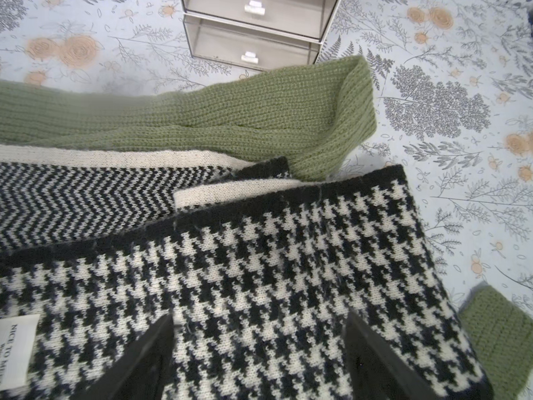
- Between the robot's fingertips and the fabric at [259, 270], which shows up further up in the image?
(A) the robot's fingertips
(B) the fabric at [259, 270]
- (B) the fabric at [259, 270]
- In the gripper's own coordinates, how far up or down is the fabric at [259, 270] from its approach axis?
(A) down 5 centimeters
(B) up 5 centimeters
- (A) down 5 centimeters
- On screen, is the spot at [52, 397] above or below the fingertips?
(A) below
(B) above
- (A) below
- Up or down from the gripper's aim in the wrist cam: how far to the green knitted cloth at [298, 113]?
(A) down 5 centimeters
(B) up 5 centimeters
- (B) up 5 centimeters
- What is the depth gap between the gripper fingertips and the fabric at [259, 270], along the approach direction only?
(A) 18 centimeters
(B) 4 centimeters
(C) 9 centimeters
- (C) 9 centimeters
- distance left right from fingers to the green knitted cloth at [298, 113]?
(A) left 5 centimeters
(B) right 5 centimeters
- (B) right 5 centimeters
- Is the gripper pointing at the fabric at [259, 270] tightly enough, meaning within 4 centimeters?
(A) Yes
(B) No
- (B) No
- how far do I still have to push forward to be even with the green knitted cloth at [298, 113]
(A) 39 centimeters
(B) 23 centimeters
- (B) 23 centimeters
